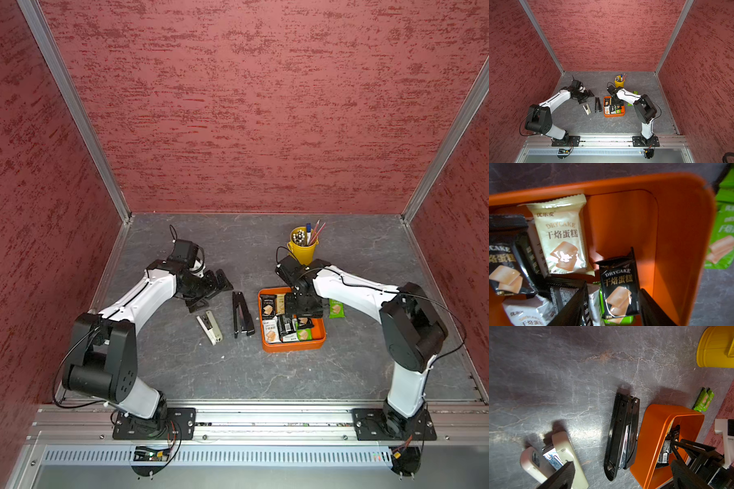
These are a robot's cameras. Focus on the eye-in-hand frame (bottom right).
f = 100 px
The gripper's remaining advance to be level with the black stapler seen at <623, 434> is 0.075 m.
Counting only the direction the gripper points, the yellow pen bucket seen at <731, 344> is ahead of the jaw tips by 0.181 m.
Centering the claw on the yellow pen bucket seen at <731, 344> means moving it 0.223 m to the right and 0.102 m up.
The beige stapler seen at <562, 459> lies to the gripper's left.
To be level with the beige stapler seen at <562, 459>, the gripper must still advance 0.023 m.
